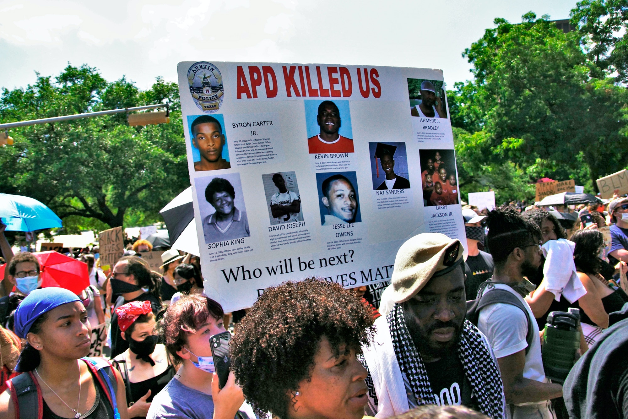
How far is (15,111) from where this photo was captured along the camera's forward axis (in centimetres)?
2512

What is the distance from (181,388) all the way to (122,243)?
304 inches

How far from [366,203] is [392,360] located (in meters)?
1.32

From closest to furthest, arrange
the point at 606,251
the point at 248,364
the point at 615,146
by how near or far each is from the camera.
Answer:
the point at 248,364
the point at 606,251
the point at 615,146

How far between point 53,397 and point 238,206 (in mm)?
1367

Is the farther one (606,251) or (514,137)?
(514,137)

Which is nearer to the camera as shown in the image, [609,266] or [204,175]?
[204,175]

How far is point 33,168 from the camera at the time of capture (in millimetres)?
21734

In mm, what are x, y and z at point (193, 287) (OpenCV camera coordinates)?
(-1186, 767, 4703)

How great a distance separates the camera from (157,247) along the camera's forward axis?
11.4 meters

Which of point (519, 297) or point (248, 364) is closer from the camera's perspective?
point (248, 364)

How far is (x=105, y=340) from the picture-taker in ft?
19.4

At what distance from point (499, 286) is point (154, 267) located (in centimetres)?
856

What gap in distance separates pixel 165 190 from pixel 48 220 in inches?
727

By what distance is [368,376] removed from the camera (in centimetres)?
205

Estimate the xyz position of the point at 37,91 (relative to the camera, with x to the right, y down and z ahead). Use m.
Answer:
(-16.60, -7.11, 28.64)

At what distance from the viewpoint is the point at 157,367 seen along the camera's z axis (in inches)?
135

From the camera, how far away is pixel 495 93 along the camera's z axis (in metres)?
23.1

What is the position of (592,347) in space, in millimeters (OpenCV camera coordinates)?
(916, 453, 1566)

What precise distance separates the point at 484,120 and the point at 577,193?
12145 mm

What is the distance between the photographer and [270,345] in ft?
5.13

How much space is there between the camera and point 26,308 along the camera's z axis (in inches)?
101

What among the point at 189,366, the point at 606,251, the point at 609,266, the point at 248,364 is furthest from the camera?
the point at 606,251
